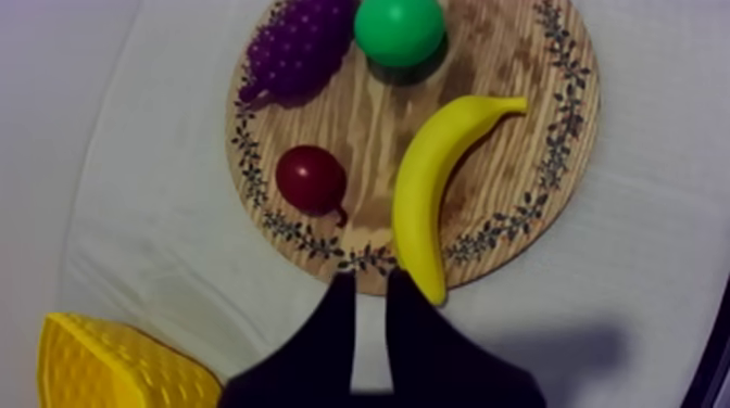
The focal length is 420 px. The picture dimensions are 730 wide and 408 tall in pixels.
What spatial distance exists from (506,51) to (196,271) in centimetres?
36.5

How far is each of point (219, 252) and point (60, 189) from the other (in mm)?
347

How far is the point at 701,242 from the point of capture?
23.5cm

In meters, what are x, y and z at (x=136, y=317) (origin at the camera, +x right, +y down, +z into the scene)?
(-0.280, 0.135, 0.448)

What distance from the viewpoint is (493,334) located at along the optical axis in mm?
292

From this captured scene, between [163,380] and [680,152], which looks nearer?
[680,152]

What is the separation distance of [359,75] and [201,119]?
19.2 centimetres

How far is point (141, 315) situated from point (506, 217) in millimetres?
420

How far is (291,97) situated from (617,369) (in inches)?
14.36

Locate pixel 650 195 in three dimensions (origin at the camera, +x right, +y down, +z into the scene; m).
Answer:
(0.209, -0.008, 0.256)

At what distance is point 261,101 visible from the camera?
0.394m

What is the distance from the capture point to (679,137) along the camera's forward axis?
248 mm

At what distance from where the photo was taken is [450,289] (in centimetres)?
30.9

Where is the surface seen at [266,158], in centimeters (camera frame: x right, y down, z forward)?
(-9.0, -4.5, 38.0)

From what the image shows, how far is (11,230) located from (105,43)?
31.6 centimetres

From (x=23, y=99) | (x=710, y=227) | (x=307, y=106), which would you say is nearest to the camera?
(x=710, y=227)

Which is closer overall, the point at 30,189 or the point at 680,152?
the point at 680,152

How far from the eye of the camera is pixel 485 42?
1.049ft

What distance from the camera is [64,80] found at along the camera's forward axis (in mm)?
475

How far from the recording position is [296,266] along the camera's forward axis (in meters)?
0.365

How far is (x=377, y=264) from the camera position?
325 mm

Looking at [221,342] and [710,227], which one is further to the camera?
[221,342]

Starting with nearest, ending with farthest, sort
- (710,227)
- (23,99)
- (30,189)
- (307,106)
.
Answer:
(710,227), (307,106), (23,99), (30,189)
